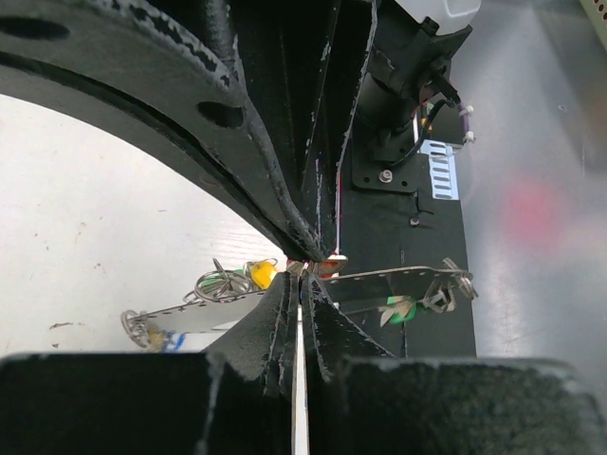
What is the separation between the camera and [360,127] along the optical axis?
42.8 centimetres

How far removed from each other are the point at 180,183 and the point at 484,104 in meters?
0.36

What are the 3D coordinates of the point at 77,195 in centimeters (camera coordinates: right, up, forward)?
(-20.2, 2.8, 36.6)

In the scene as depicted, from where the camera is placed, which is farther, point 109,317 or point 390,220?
point 390,220

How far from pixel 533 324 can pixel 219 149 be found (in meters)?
0.40

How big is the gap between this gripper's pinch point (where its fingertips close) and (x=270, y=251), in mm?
226

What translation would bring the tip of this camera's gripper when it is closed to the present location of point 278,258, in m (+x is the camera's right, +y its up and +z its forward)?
(-0.021, -0.008, 0.223)

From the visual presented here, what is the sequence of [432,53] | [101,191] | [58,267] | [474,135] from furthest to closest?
1. [474,135]
2. [101,191]
3. [58,267]
4. [432,53]

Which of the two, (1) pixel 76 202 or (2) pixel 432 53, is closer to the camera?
(2) pixel 432 53

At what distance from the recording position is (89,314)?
330 mm

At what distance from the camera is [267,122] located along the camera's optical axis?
91mm

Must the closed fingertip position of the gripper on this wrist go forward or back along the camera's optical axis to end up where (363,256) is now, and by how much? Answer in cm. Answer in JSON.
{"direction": "forward", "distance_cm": 23.8}

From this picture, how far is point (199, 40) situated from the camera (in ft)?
0.19

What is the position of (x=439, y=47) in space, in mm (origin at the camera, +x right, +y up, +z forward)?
(104, 137, 314)

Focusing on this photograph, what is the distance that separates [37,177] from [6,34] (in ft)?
1.21

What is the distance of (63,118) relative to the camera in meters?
0.39

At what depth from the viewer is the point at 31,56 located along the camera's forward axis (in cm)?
6.1

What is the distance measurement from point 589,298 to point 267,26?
447 mm

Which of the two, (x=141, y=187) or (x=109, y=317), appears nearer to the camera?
(x=109, y=317)

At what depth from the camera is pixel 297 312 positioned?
10.6cm

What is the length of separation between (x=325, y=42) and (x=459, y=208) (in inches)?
14.32

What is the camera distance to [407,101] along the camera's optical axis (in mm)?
387

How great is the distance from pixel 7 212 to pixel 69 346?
13.2 cm

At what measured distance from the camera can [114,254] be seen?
0.35 meters

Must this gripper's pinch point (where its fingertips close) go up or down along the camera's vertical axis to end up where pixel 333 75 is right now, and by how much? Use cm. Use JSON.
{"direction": "up", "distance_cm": 6.1}

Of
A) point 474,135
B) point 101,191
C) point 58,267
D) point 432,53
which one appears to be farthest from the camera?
point 474,135

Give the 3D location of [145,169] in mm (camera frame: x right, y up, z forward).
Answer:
(-147, 54, 384)
